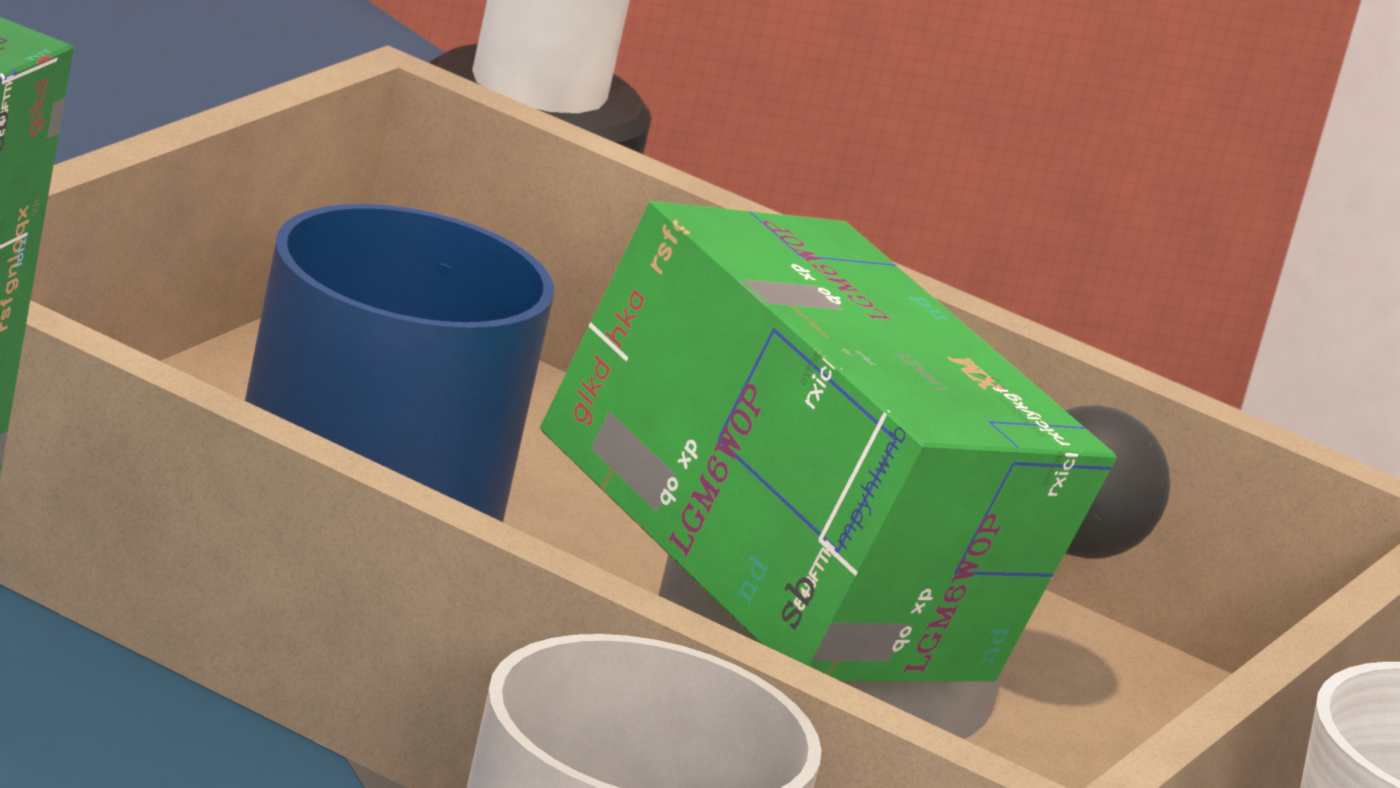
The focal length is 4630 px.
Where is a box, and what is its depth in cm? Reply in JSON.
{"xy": [824, 445], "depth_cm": 115.0}
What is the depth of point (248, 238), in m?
1.390
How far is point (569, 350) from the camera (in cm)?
142.6
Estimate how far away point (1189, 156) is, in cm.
367.3
